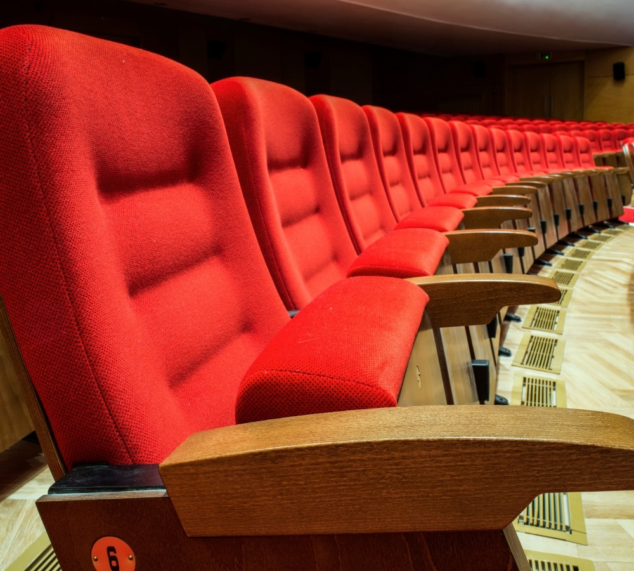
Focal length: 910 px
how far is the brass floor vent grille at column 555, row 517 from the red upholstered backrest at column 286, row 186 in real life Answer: 1175 millimetres
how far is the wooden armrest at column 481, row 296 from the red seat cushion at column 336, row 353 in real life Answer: 598 millimetres
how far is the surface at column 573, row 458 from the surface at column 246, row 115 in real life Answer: 1309 millimetres
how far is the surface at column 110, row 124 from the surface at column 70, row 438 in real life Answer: 582 millimetres
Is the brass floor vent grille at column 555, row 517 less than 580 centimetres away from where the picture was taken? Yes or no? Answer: yes
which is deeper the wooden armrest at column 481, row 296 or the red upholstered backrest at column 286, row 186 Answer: the red upholstered backrest
